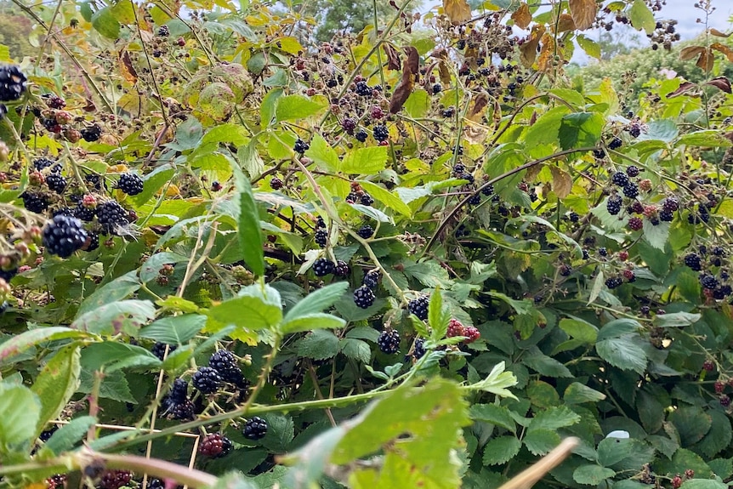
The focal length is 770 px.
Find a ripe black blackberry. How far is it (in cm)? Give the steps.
Position in the image: (64, 235)
Edge pixels: (43, 243), (83, 229)
Span in the image = sqrt((83 - 43)**2 + (243 - 229)**2) = 42 px
Actual span ~ 2.2 cm
Distance from the camera = focal length * actual span / span in the image = 770 * 2.2 / 42 = 40.3 cm
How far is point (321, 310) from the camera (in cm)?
31.3
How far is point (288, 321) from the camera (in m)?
0.30
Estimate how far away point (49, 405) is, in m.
0.34
